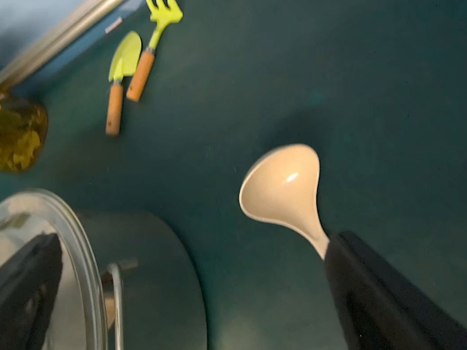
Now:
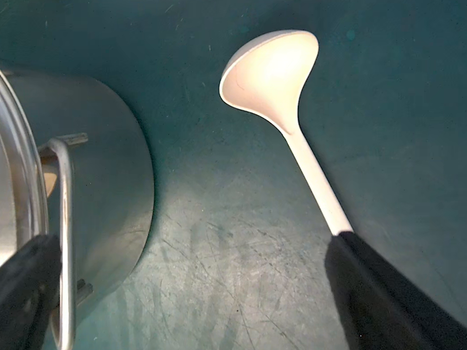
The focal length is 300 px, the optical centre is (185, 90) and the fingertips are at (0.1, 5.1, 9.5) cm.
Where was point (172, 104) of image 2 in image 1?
[211, 226]
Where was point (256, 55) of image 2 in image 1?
[266, 169]
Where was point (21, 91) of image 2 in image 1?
[90, 228]
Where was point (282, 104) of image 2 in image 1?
[303, 212]
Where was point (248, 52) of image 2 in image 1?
[257, 167]
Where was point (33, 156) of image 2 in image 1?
[96, 281]
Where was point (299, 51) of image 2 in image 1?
[303, 161]
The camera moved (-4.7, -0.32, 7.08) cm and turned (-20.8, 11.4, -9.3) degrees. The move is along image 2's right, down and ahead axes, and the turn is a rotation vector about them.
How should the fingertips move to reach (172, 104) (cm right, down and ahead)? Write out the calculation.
Same point in image 1: (211, 226)
Lens distortion: small
Corrected for the turn = (211, 226) rotated by (20.8, -11.4, 9.3) degrees = (139, 107)
Disparity in x = 139 - 172 = -33 px
Pixels from centre = 139 - 185 = -46 px
Depth = (focal length * move right - pixels from centre * move ahead) / disparity = (300 * (-4.7) - (-46) * 7.08) / (-33) = (-1410 - (-325.68)) / (-33) = -1084.32 / (-33) = 32.9 cm
Right of the camera ~ -1.3 cm
Down from the camera ~ 1.4 cm
From the fingertips = (right, down, depth) - fingertips = (-1.3, 1.4, 32.9) - (0.1, 5.1, 9.5) = (-1.4, -3.7, 23.4) cm
Between the fingers? no
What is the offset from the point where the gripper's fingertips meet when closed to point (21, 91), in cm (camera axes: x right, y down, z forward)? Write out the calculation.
Same point in image 1: (90, 228)
Lens distortion: small
Corrected for the turn = (90, 228) rotated by (20.8, -11.4, 9.3) degrees = (17, 96)
Disparity in y = 96 - 91 = 5 px, too small to triangulate
Estimated depth ~ 21.4 cm
Right of the camera = (x - centre x) * depth / focal length = (21 - 185) * 21.4 / 300 = -11.7 cm
Down from the camera = (y - centre y) * depth / focal length = (91 - 90) * 21.4 / 300 = 0.1 cm
From the fingertips = (right, down, depth) - fingertips = (-11.7, 0.1, 21.4) - (0.1, 5.1, 9.5) = (-11.8, -5.0, 11.9) cm
Between the fingers? no
